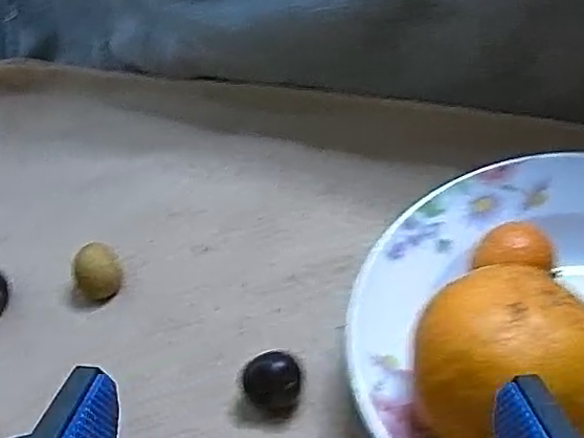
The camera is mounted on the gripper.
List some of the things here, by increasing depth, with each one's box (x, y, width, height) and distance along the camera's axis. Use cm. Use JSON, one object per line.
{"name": "orange fruit", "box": [471, 221, 84, 51], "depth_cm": 23.6}
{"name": "black olive", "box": [241, 351, 61, 65], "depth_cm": 23.6}
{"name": "green olive", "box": [72, 242, 51, 61], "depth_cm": 30.5}

